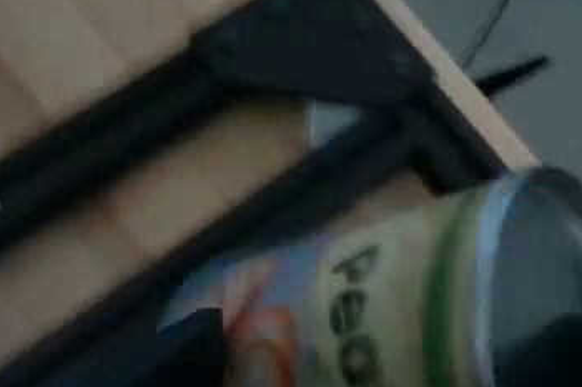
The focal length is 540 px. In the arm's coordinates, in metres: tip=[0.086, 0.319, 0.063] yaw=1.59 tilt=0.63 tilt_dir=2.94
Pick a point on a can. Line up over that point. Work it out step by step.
Can: at (438, 354)
Where the gripper would land: (422, 338)
Gap right in the picture ≈ -0.004 m
Gap up in the picture ≈ -0.005 m
Picture right, in the arm's axes = (cos(yaw), sin(yaw)) = (cos(1.59), sin(1.59)) = (-0.019, 1.000)
Picture up, in the arm's axes = (-sin(yaw), cos(yaw)) = (-1.000, -0.019)
Move = gap right × picture right + gap up × picture up = -0.004 × (-0.019, 1.000) + (-0.005) × (-1.000, -0.019) = (0.005, -0.004) m
New position = tip + move = (0.086, 0.319) + (0.005, -0.004) = (0.091, 0.315) m
Distance to move = √(0.005² + (-0.004)²) = 0.006 m
Lined up before moving (within 0.02 m)? 0.006 < 0.02, so yes
